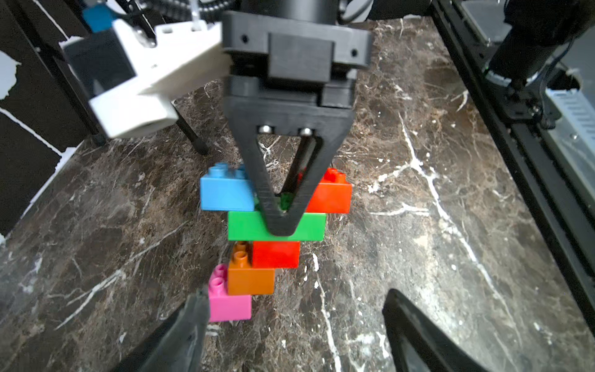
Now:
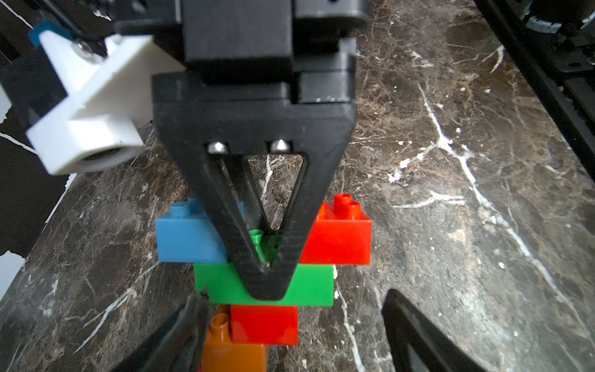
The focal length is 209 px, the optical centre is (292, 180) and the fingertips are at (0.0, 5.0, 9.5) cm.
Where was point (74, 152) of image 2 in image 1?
[138, 120]
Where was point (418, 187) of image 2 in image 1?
[392, 198]
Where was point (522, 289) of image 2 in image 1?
[468, 287]
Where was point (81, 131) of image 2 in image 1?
[143, 105]
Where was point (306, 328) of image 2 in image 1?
[287, 313]
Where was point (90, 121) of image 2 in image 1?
[149, 97]
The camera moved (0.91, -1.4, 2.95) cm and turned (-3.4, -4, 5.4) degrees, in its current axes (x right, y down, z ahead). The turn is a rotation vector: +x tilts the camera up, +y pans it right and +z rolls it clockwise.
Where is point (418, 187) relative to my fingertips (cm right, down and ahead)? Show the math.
Match in image 1: (392, 198)
Lens distortion: small
Without the rotation = (392, 198) rotated by (3.4, 4, -5.4) degrees = (411, 175)
Disparity in y = 175 - 187 = -12 px
Pixels from centre = 175 - 180 = -5 px
Depth = (focal length * move down - pixels from centre * move ahead) / disparity = (209 * (-1.4) - (-5) * 2.95) / (-12) = (-292.6 - (-14.75)) / (-12) = -277.85 / (-12) = 23.2 cm
Right of the camera = (x - centre x) * depth / focal length = (418 - 292) * 23.2 / 209 = 14.0 cm
Down from the camera = (y - centre y) * depth / focal length = (187 - 180) * 23.2 / 209 = 0.8 cm
From the fingertips = (right, down, depth) - fingertips = (14.0, 0.8, 23.2) - (0.0, 5.0, 9.5) = (14.0, -4.2, 13.7) cm
Would the fingertips close on that exact spot? no
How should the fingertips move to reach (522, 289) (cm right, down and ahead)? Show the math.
Match in image 1: (468, 287)
Lens distortion: small
Without the rotation = (468, 287) rotated by (3.4, 4, -5.4) degrees = (499, 260)
Disparity in y = 260 - 289 = -29 px
Pixels from centre = 260 - 180 = 80 px
Depth = (focal length * move down - pixels from centre * move ahead) / disparity = (209 * (-1.4) - 80 * 2.95) / (-29) = (-292.6 - 236) / (-29) = -528.6 / (-29) = 18.2 cm
Right of the camera ~ 20.1 cm
Down from the camera ~ 8.9 cm
From the fingertips = (right, down, depth) - fingertips = (20.1, 8.9, 18.2) - (0.0, 5.0, 9.5) = (20.1, 3.9, 8.7) cm
Would the fingertips close on that exact spot? no
